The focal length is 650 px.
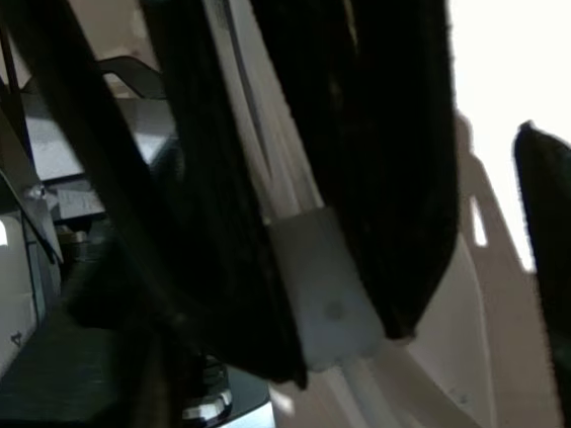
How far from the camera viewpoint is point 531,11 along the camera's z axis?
0.706 ft

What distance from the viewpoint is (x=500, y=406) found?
0.705 feet

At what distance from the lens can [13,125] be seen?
445 mm

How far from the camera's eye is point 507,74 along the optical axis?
0.711 ft

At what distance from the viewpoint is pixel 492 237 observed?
0.217 metres

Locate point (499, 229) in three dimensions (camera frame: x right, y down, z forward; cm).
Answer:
(7.2, 0.5, 21.7)

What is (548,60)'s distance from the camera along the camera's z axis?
214mm

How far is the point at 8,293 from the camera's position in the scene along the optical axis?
16.11 inches

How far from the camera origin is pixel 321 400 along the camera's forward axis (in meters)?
0.230

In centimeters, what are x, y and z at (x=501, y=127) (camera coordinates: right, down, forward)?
(7.3, -2.9, 21.7)

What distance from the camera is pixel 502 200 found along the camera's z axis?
217 mm
